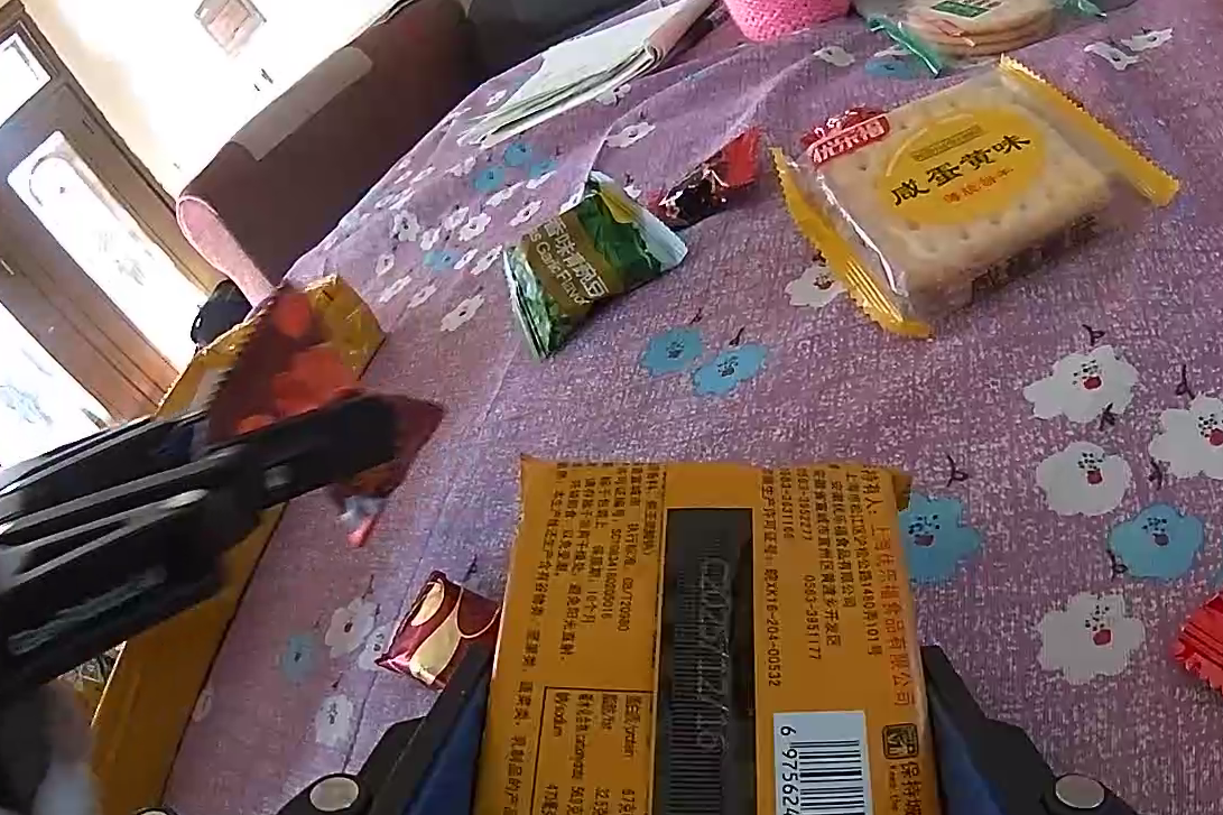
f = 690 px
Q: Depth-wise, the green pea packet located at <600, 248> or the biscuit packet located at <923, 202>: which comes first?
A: The biscuit packet
